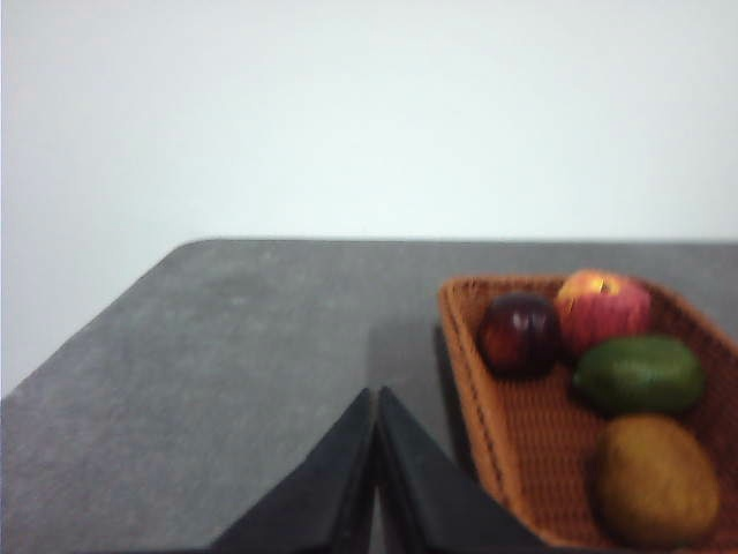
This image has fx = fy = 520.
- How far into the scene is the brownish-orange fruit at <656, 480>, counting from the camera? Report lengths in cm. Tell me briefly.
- That's 25.4 cm.
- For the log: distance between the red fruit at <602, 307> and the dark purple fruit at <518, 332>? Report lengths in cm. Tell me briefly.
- ~6.5 cm
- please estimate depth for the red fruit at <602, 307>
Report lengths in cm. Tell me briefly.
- I'd estimate 38.6 cm.
